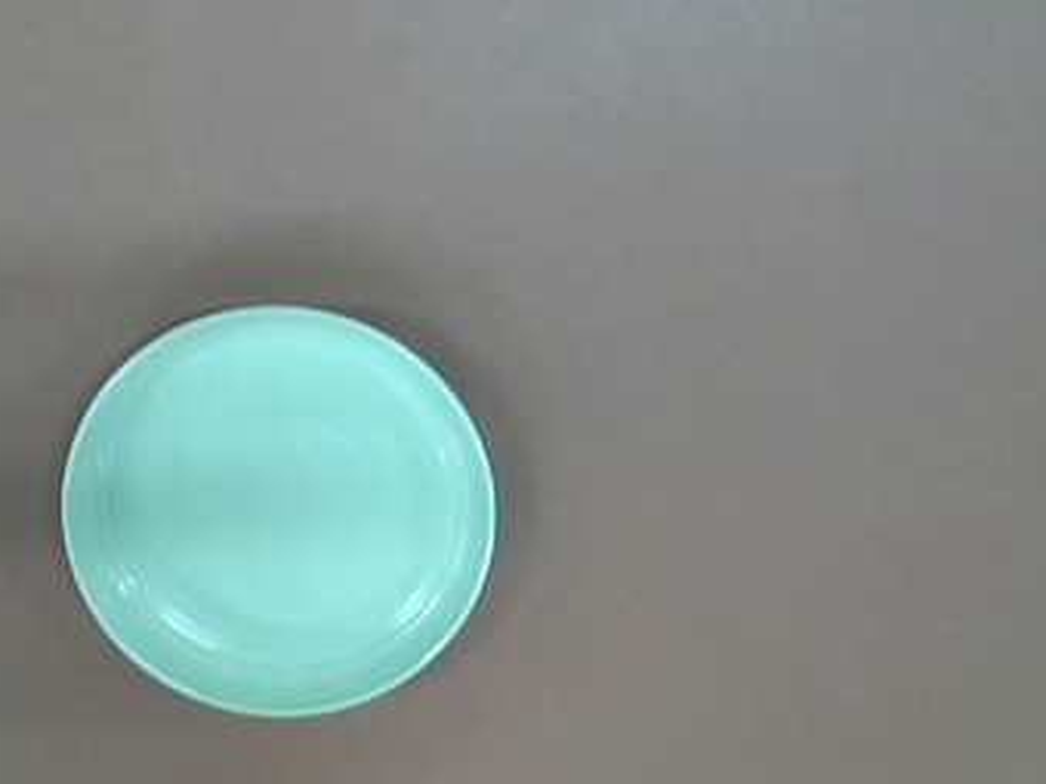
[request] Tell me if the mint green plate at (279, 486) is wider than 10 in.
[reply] No
